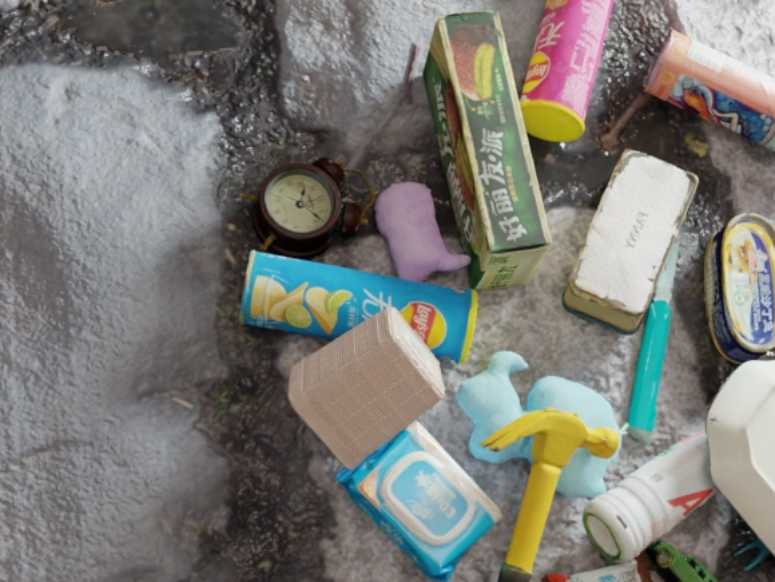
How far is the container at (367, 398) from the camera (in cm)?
109.0
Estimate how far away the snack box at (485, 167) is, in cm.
117.5
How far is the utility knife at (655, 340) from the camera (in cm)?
123.4
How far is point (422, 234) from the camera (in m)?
1.16
